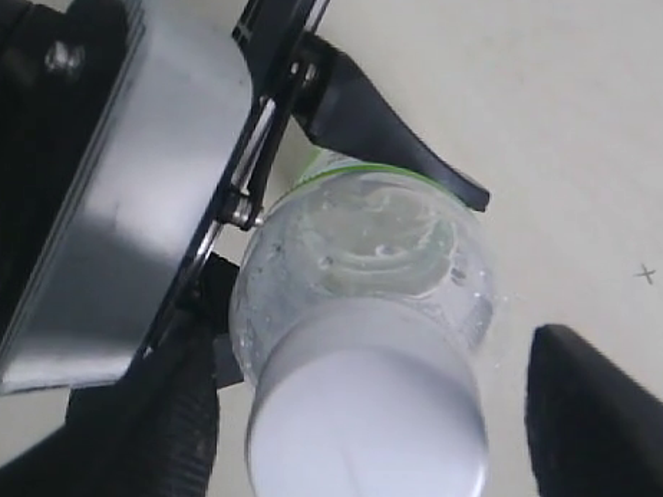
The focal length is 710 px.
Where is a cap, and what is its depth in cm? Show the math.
Location: (366, 435)
Edges: (248, 426), (484, 426)
Size in pixels = 484 - 248 = 236 px
Actual size ≈ 3.7 cm
Distance from the camera = focal length × actual size / size in pixels = 710 × 3.7 / 236 = 11.1 cm
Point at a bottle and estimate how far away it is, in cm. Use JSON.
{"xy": [363, 292], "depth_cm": 13.5}
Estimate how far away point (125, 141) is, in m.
0.113
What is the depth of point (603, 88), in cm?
33.3
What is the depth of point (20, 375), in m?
0.119
